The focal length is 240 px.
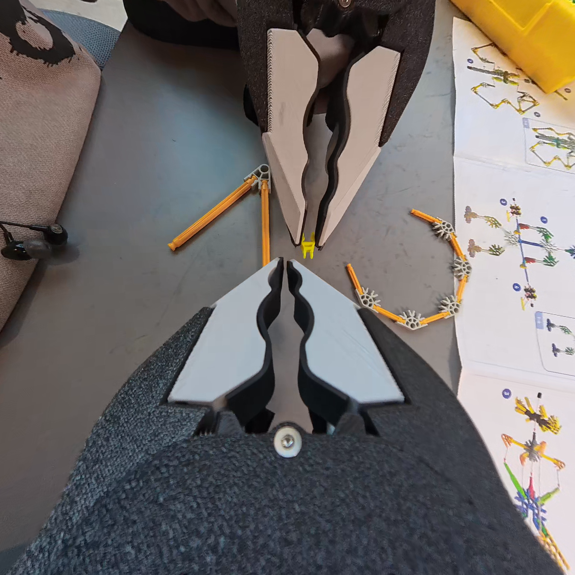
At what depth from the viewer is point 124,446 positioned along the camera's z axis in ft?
0.18

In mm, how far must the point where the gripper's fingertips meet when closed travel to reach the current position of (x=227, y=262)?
53

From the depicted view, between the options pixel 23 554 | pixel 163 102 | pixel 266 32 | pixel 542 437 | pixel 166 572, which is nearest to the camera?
pixel 166 572

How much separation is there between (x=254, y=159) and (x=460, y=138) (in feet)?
0.64

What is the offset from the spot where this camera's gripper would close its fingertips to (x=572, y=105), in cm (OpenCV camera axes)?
(29.6, -17.4, 9.8)

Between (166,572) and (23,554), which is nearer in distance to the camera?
(166,572)

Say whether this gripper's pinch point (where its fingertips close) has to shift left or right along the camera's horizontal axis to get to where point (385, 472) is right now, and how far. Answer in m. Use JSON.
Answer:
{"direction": "right", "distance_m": 0.019}

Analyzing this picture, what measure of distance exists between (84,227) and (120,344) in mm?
92

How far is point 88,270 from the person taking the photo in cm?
17.0

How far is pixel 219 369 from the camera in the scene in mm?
72

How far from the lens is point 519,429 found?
0.548 ft

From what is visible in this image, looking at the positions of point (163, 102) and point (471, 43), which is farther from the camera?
point (471, 43)

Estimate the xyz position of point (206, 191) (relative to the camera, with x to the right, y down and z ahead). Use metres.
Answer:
(-0.065, -0.077, 0.193)

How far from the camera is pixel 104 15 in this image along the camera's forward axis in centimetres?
31.5

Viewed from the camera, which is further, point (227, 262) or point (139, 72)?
point (139, 72)

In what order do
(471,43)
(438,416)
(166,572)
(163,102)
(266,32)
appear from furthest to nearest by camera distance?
1. (471,43)
2. (163,102)
3. (266,32)
4. (438,416)
5. (166,572)

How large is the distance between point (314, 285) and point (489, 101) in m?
0.29

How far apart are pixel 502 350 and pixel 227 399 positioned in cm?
21.0

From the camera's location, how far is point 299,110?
123mm

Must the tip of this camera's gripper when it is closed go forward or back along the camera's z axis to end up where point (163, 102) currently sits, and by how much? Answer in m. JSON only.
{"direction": "forward", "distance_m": 0.057}

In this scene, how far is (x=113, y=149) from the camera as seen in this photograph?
0.20 metres

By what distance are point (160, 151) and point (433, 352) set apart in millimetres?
265

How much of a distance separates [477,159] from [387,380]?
258 millimetres

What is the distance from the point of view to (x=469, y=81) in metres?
0.25

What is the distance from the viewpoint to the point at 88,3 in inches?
12.70

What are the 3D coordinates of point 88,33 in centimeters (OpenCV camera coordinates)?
(-24.2, -31.0, 29.4)

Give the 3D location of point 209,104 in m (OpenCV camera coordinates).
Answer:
(-0.069, -0.162, 0.214)
